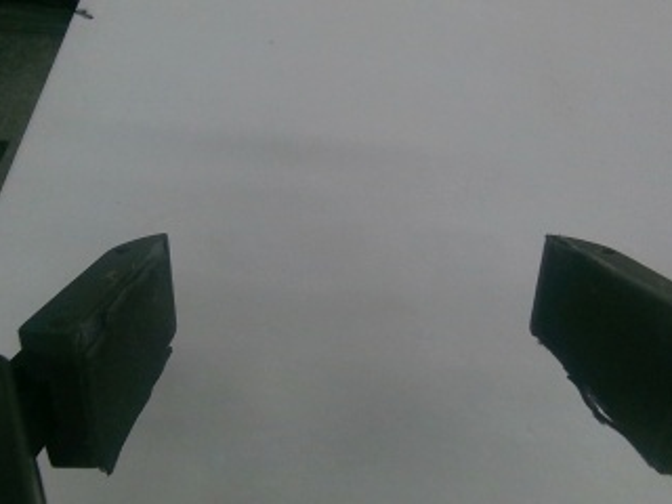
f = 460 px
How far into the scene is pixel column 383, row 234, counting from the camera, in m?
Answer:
It's 0.153 m away.
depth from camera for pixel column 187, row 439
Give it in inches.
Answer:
It's 4.5 in away.
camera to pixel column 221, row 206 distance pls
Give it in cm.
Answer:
Depth: 14.9 cm.
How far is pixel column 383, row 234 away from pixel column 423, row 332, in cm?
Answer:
Approximately 3.5 cm.
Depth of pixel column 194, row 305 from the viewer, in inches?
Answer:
5.2 in.
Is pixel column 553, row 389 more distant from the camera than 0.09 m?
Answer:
yes
